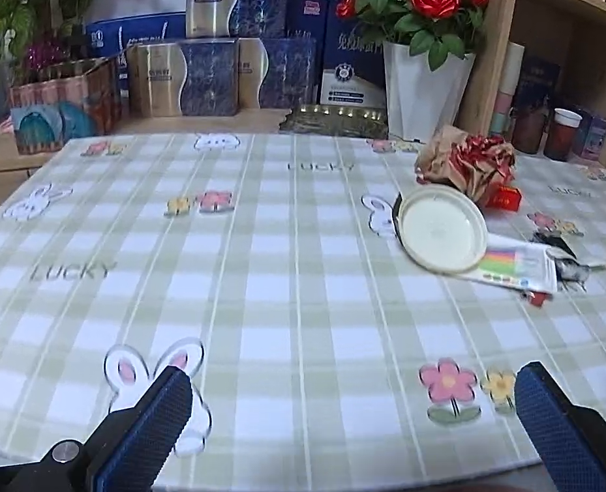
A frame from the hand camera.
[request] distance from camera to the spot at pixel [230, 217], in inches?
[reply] 16.3 in.
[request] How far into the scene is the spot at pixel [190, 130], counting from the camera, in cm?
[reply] 74.1 cm.
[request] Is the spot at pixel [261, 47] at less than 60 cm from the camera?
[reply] Nope.
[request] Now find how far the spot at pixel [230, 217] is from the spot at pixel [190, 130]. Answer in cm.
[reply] 40.7 cm.
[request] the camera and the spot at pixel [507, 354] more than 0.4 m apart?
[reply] Nope.
